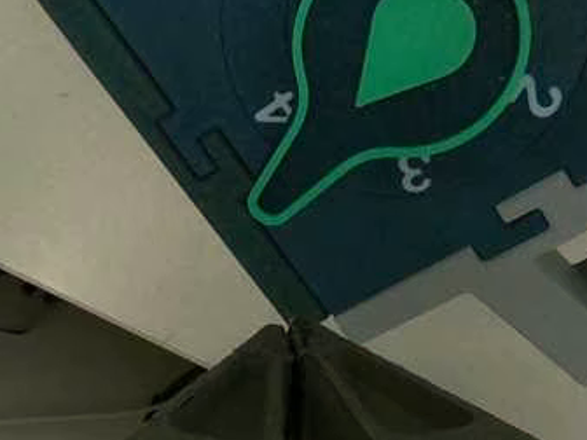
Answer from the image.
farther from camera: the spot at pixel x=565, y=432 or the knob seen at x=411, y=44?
The spot at pixel x=565, y=432
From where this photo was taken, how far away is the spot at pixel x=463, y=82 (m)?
Approx. 0.137 meters
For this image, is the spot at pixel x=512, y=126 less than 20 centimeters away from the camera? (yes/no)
Yes
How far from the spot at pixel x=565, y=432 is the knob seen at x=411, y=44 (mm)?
Approx. 211 millimeters
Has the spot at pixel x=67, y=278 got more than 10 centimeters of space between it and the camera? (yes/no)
Yes
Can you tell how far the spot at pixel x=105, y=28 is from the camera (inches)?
Approx. 6.1 inches
